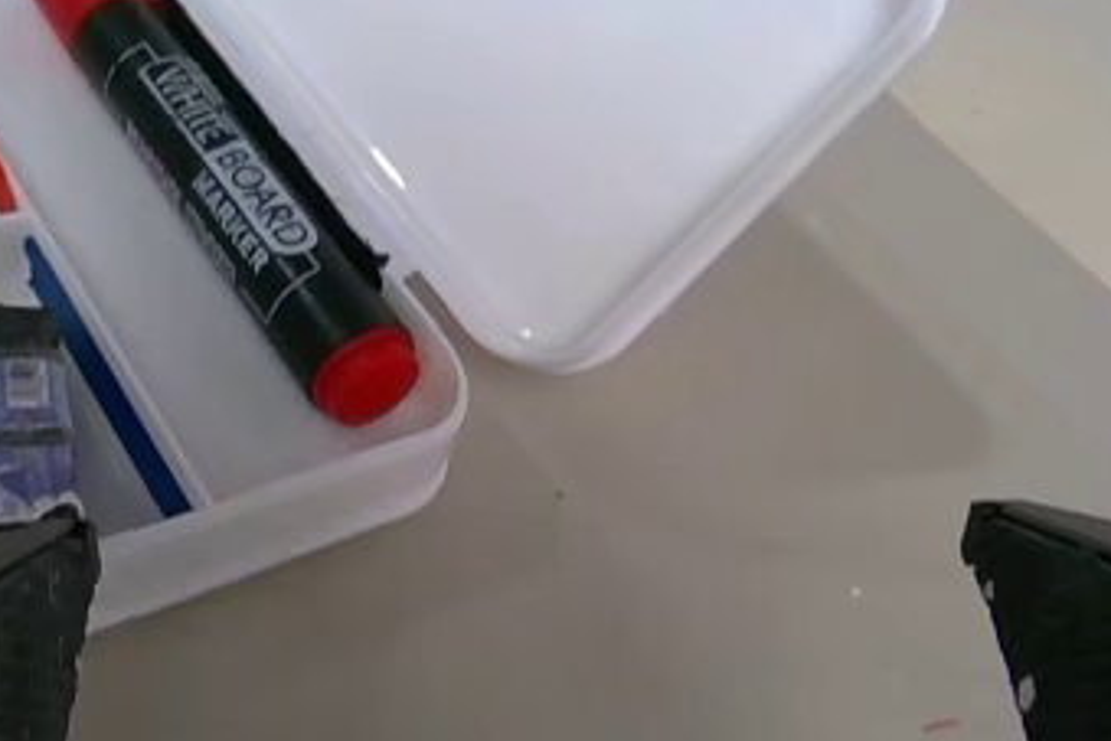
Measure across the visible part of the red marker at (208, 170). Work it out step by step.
Physical size ≈ 1.5 cm
Edges: (173, 197), (249, 140)
Size in pixels = sqrt((249 - 173)^2 + (197 - 140)^2) = 95 px
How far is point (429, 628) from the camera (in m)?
0.178
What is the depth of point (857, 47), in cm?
17.7
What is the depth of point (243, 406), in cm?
19.2
